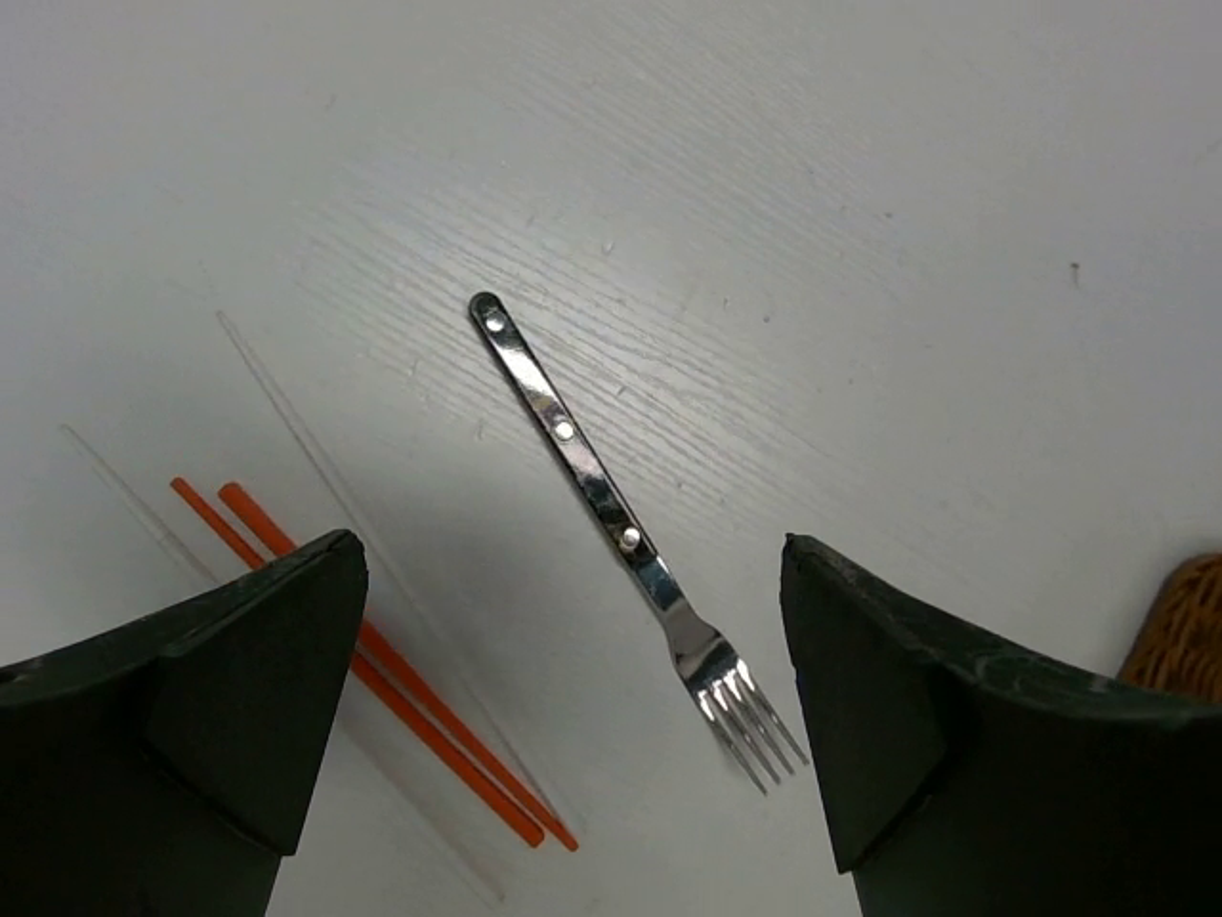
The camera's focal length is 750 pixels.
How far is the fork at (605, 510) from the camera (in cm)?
29.4
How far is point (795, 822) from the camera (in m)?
0.305
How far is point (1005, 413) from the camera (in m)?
0.312
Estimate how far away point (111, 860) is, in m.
0.076
